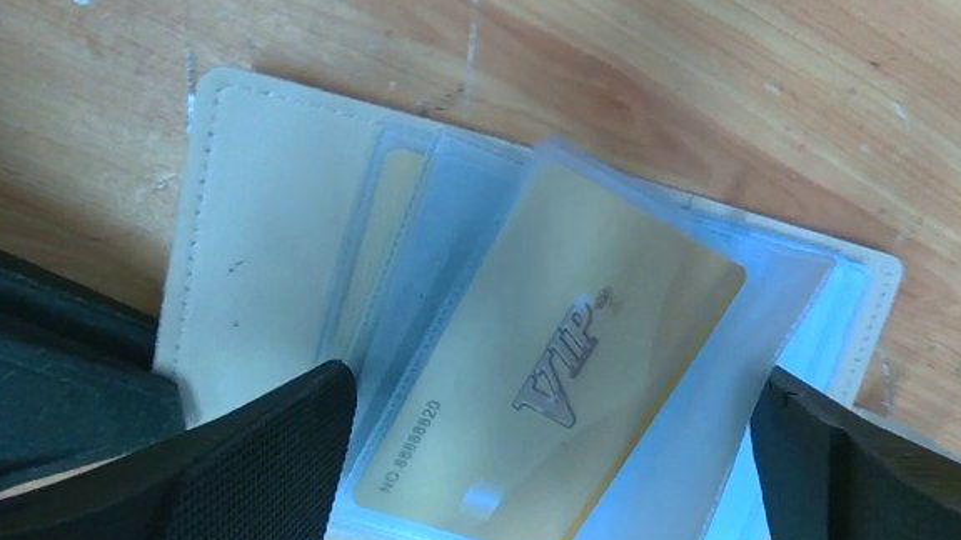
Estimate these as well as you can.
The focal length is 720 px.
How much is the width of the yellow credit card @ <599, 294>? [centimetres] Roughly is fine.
5 centimetres
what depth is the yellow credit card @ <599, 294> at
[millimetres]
140 millimetres
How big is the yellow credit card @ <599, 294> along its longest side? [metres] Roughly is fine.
0.08 metres
